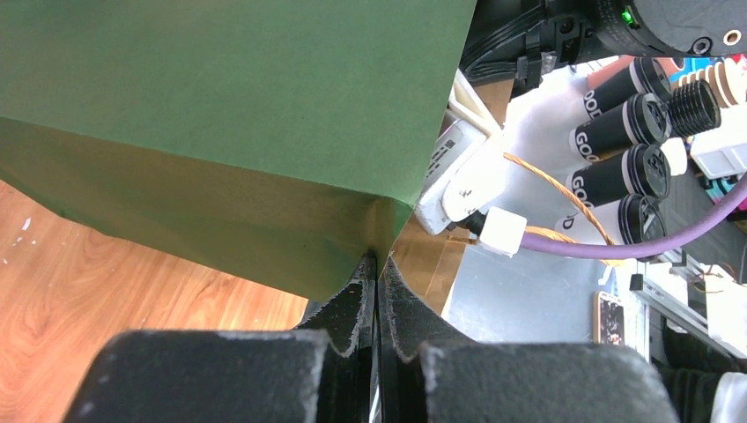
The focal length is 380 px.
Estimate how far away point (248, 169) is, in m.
0.11
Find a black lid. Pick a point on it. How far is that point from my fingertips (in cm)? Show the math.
Where the fingertips would meet: pixel (376, 260), depth: about 14.9 cm
Black lid: pixel (649, 171), depth: about 51.5 cm
Ahead = object depth - fingertip depth = 51.5 - 14.9 = 36.6 cm
Right of the fingertips: about 36.9 cm
Down from the fingertips: about -7.7 cm
Distance = sqrt(ahead^2 + right^2 + down^2) = sqrt(36.6^2 + 36.9^2 + (-7.7)^2) = 52.5 cm
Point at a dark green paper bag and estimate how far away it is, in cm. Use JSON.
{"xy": [218, 123], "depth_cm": 11.3}
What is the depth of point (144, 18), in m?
0.14
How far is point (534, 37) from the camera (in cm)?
17.9
